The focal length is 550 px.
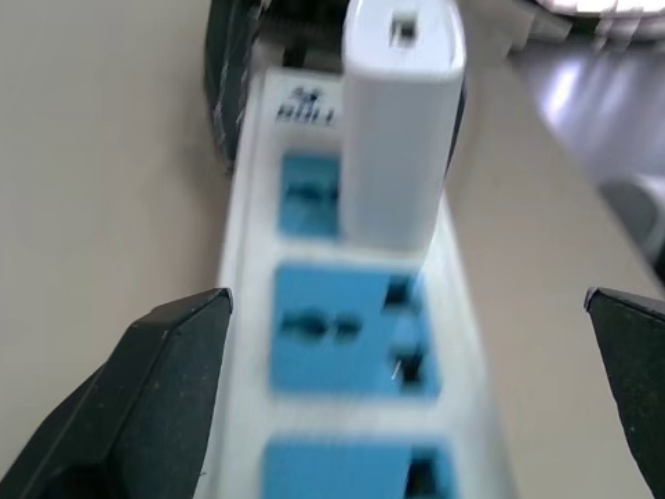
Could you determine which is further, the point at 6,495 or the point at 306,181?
the point at 306,181

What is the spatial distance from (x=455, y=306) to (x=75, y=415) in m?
0.077

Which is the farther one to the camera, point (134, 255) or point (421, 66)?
point (134, 255)

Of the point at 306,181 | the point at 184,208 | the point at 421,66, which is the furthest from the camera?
the point at 184,208

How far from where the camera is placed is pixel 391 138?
4.18 inches

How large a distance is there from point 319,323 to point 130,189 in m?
0.093

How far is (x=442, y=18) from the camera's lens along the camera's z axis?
0.354 ft

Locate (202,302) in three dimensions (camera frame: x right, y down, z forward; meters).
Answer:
(-0.022, 0.009, 0.093)

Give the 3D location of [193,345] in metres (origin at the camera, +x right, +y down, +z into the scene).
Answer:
(-0.021, 0.015, 0.083)

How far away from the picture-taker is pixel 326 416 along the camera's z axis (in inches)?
3.87

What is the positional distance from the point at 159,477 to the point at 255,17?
0.153m

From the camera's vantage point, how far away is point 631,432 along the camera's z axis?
3.34 inches

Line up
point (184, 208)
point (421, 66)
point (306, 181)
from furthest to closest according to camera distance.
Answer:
1. point (184, 208)
2. point (306, 181)
3. point (421, 66)

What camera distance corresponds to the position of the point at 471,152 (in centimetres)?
20.1

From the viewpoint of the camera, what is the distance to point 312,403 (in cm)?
10.0

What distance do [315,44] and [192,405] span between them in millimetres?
145

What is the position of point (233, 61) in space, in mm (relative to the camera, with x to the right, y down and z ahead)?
(-30, -57, 167)

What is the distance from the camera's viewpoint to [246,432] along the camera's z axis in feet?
0.312

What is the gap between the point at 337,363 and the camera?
10.6 cm

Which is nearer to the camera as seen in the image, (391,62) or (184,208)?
(391,62)

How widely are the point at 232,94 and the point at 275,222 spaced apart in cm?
5.5

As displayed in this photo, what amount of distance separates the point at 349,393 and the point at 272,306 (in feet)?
0.081

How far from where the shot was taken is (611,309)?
92 mm
